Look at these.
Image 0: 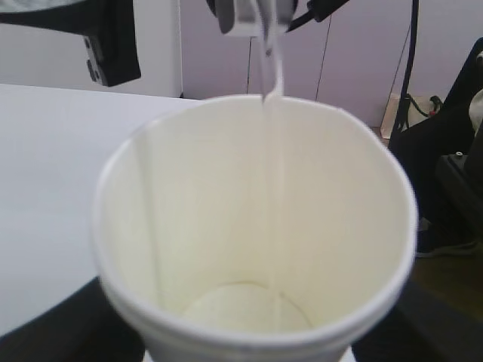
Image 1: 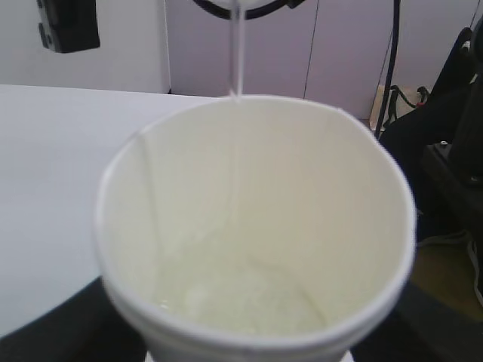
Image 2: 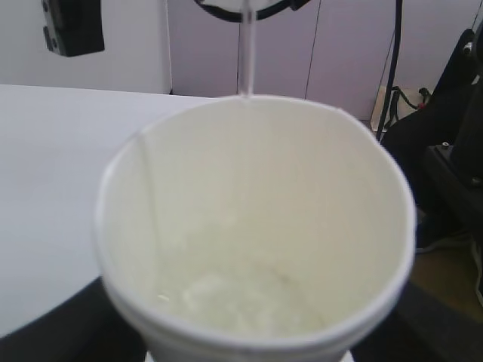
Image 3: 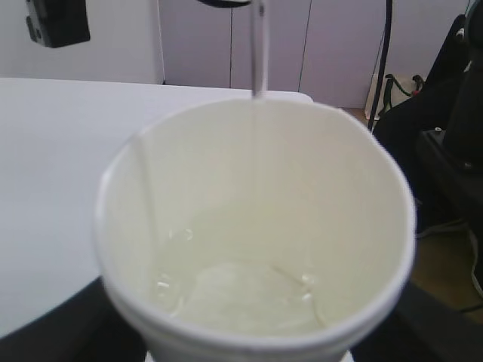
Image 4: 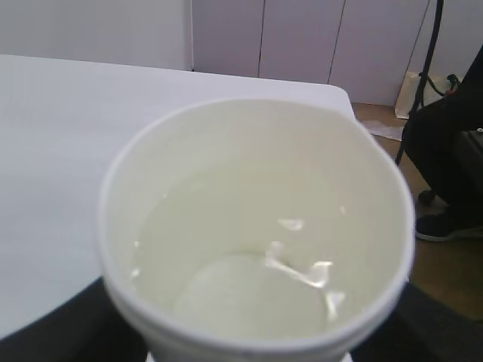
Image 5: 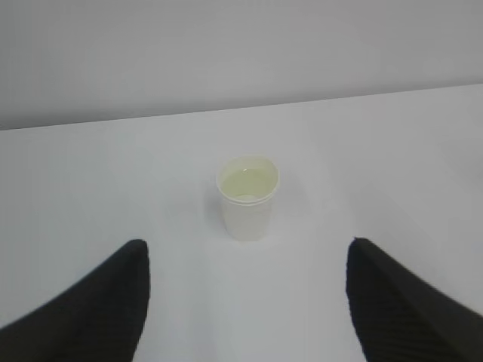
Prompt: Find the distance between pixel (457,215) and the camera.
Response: 46.6 cm.

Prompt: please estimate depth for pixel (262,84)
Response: 64.4 cm.

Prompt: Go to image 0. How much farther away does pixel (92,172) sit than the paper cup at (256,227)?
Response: 24.4 cm.

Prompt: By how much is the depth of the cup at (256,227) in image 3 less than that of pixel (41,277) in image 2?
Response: 12.5 cm.

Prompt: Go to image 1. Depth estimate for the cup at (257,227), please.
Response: 14.3 cm.

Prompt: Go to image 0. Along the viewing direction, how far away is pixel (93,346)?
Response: 6.8 cm.

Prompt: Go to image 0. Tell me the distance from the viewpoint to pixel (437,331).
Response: 6.9 cm.

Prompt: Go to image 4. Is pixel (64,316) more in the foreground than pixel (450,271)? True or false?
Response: True.

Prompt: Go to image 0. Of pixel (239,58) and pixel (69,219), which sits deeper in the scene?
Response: Pixel (239,58).

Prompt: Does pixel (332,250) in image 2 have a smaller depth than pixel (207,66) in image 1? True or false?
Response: True.

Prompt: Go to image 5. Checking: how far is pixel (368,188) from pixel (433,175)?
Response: 9.7 cm.

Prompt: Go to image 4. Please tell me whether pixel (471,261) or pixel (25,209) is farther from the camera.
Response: Pixel (471,261).

